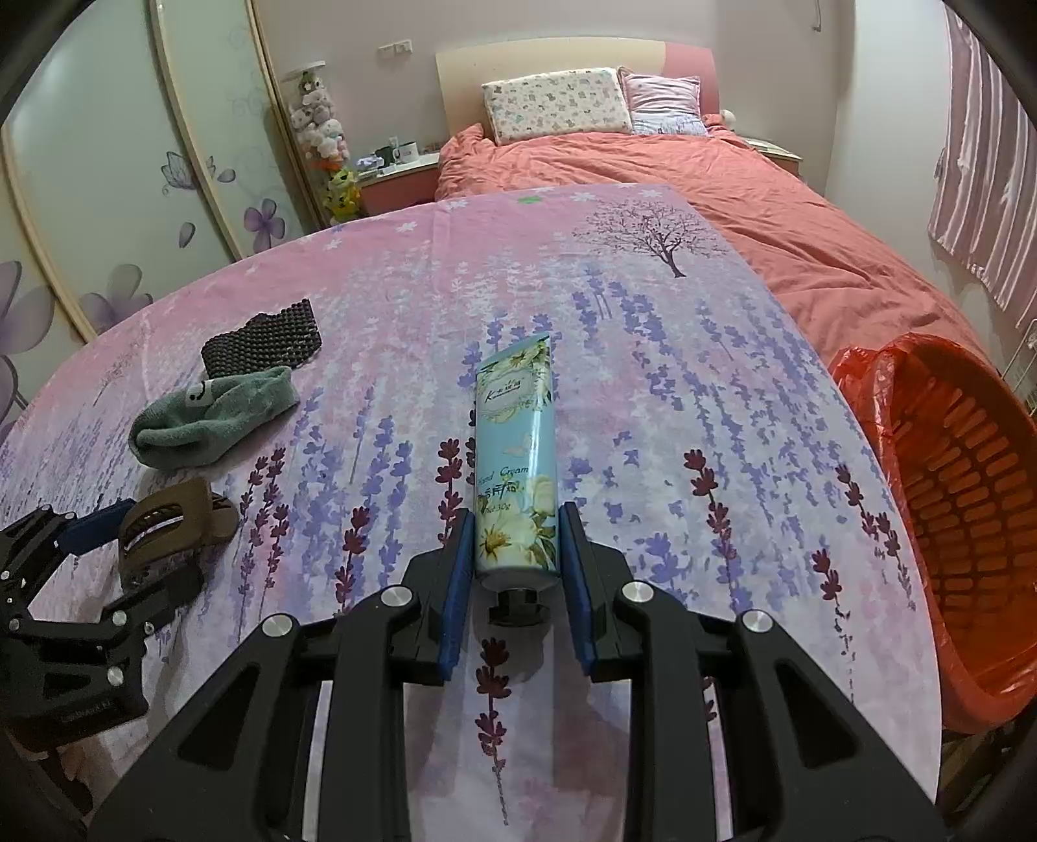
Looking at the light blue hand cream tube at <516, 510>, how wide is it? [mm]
24 mm
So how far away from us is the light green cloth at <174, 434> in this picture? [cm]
15.1 cm
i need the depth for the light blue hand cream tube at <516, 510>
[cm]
11.0 cm
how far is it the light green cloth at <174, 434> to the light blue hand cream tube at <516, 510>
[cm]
18.4 cm
